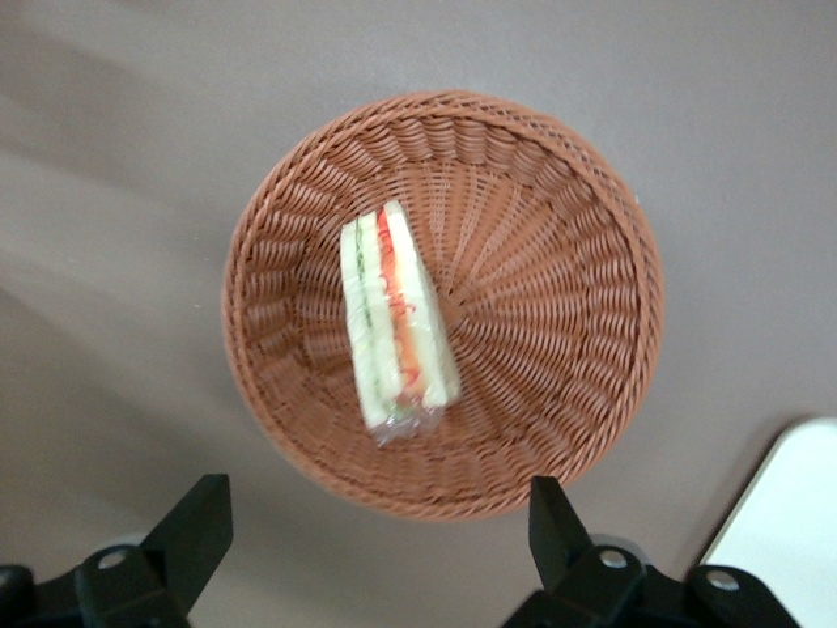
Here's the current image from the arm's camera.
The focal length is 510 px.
Question: Give a pixel on the sandwich, and its distance along the optical axis in centimetres.
Answer: (394,322), 29.5 cm

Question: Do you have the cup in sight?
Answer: No.

